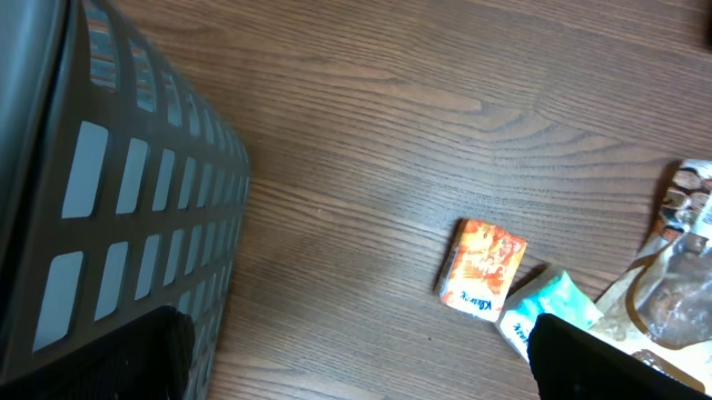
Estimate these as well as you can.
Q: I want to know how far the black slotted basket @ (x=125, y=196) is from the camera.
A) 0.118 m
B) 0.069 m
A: A) 0.118 m
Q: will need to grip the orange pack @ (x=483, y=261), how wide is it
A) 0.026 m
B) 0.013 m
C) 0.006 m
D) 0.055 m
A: D) 0.055 m
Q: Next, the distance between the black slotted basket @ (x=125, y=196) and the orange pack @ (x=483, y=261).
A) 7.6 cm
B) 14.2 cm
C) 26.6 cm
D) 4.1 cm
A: C) 26.6 cm
